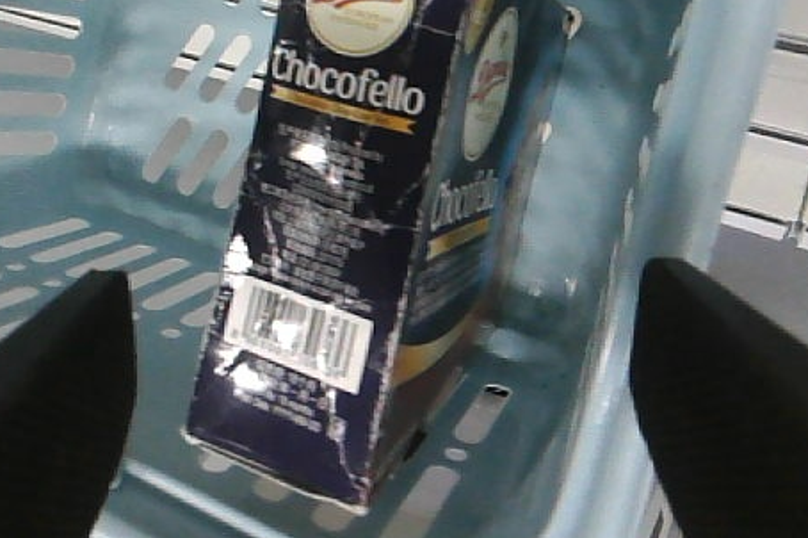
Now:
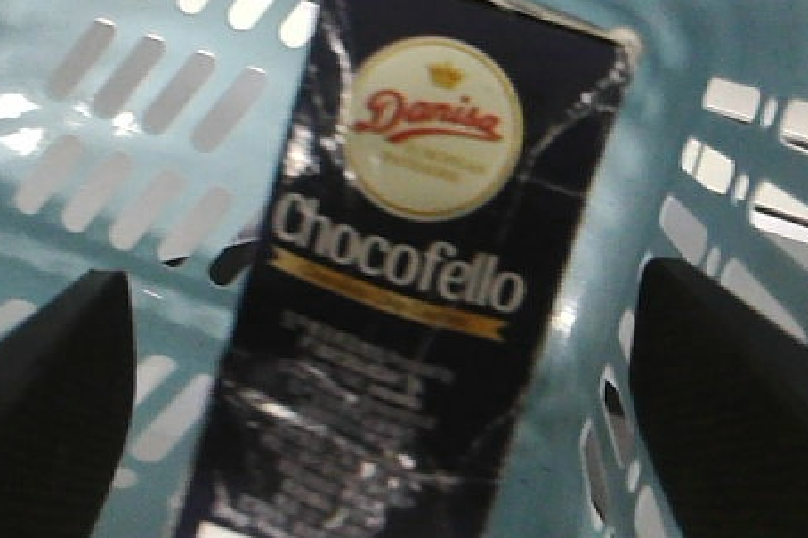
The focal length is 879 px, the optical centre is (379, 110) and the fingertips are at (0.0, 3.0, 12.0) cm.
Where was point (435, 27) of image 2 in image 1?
out of view
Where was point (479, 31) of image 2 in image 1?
out of view
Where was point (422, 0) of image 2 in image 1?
out of view
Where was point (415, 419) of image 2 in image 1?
[360, 187]
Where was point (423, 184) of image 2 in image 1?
[356, 33]
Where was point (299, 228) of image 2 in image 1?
[286, 70]
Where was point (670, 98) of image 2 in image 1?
[648, 59]
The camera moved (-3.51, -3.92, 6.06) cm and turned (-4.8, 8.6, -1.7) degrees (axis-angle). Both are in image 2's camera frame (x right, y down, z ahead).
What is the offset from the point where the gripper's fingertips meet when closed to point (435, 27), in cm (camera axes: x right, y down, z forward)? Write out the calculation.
Match in image 1: out of view, so can't triangulate
Depth ≈ 10.9 cm
Right of the camera = (x − centre x) × depth / focal length = (435 − 379) × 10.9 / 879 = 0.7 cm
Down from the camera = (y − centre y) × depth / focal length = (27 − 110) × 10.9 / 879 = -1.0 cm
From the fingertips = (right, down, depth) − fingertips = (0.7, -1.0, 10.9) − (0.0, 3.0, 12.0) = (0.7, -4.0, -1.1) cm
Would the fingertips close on that exact spot? no
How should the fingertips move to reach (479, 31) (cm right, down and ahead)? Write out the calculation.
Match in image 1: out of view, so can't triangulate
Depth ≈ 10.9 cm
Right of the camera = (x − centre x) × depth / focal length = (479 − 379) × 10.9 / 879 = 1.2 cm
Down from the camera = (y − centre y) × depth / focal length = (31 − 110) × 10.9 / 879 = -1.0 cm
From the fingertips = (right, down, depth) − fingertips = (1.2, -1.0, 10.9) − (0.0, 3.0, 12.0) = (1.2, -4.0, -1.1) cm
Would the fingertips close on that exact spot? no
